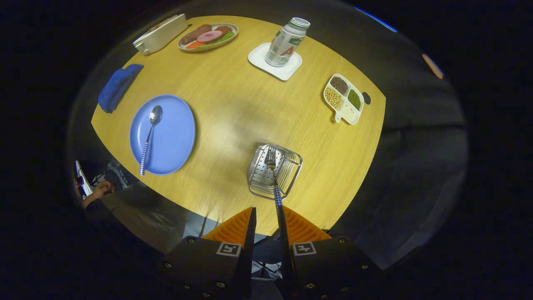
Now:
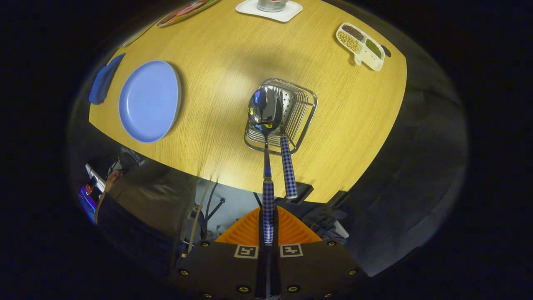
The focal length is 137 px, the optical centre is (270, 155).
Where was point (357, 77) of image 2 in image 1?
[335, 134]
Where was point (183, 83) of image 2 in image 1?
[197, 128]
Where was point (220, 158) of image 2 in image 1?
[218, 200]
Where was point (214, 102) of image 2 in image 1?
[220, 152]
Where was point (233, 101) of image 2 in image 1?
[236, 154]
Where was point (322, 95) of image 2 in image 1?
[306, 153]
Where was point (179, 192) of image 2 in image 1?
[173, 223]
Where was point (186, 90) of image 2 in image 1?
[198, 136]
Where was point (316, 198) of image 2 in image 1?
hidden
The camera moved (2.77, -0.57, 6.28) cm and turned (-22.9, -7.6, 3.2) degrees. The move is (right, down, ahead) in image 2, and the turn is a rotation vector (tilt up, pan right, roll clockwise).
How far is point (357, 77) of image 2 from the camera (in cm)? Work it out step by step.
Match in image 1: (335, 134)
Lens distortion: too large to triangulate
Estimated depth ~ 21.9 cm
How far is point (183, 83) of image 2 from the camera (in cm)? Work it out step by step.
Match in image 1: (197, 128)
Lens distortion: too large to triangulate
Estimated depth ~ 19.2 cm
